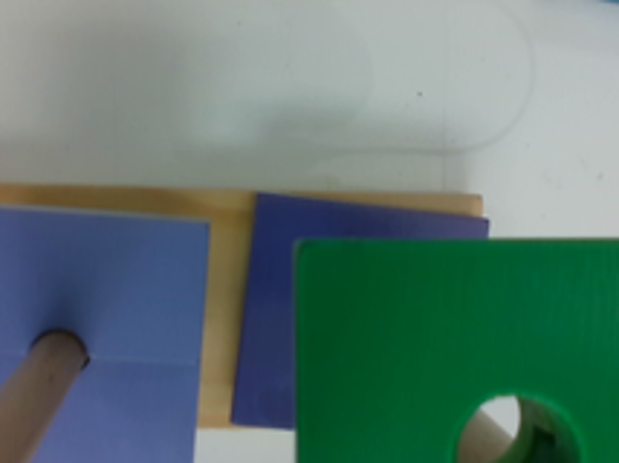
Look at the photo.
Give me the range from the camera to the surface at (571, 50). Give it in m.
0.332m

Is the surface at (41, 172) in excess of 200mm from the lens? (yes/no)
Yes

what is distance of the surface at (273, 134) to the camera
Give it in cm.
32.3cm

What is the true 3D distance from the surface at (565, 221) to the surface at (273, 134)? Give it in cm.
11.4cm

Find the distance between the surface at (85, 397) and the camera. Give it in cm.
24.2cm

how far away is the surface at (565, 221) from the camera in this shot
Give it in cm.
33.6cm

